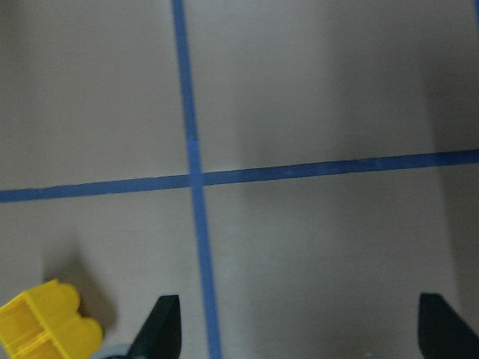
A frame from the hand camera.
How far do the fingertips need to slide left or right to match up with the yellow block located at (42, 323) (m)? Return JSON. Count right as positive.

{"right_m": -0.168}

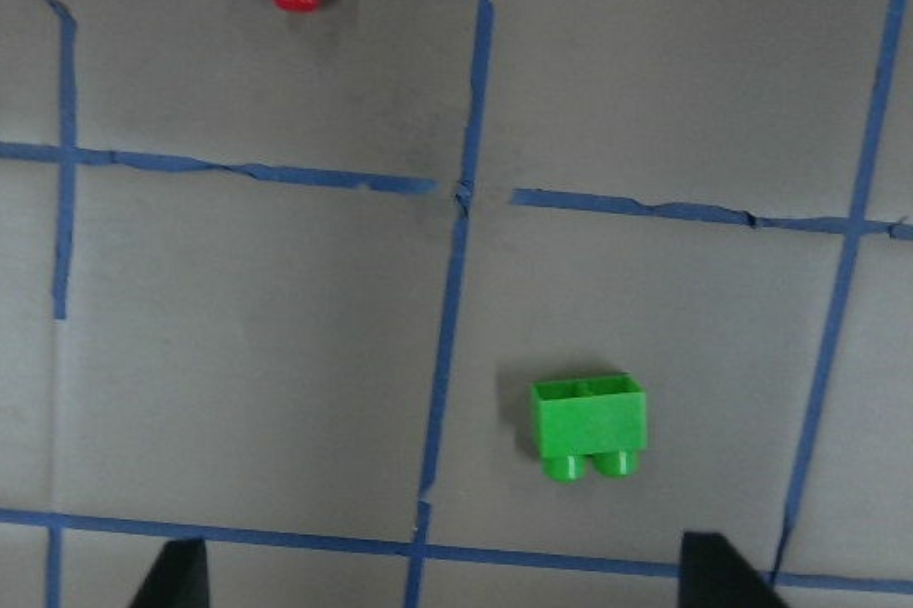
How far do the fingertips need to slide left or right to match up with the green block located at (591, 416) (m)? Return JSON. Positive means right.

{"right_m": 0.111}

